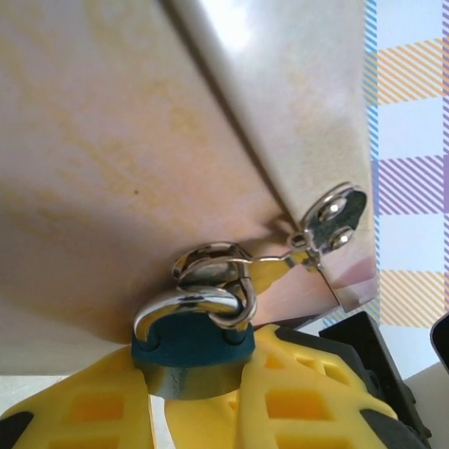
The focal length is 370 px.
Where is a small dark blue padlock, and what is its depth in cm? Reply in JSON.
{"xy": [189, 358], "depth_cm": 7.5}
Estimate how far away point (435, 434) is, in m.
0.130
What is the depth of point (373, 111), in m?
0.594
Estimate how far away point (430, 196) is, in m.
0.561
